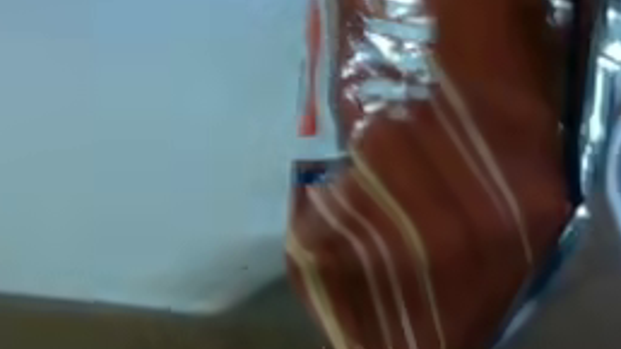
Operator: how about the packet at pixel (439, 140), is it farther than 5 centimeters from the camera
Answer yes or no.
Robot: Yes
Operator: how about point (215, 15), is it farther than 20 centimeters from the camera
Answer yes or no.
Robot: Yes
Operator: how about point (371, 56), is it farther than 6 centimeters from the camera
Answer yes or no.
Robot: Yes
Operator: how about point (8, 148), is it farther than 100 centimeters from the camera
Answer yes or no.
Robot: No
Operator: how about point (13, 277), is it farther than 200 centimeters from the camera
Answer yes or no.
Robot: No
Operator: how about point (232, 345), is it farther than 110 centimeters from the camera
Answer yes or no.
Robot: No
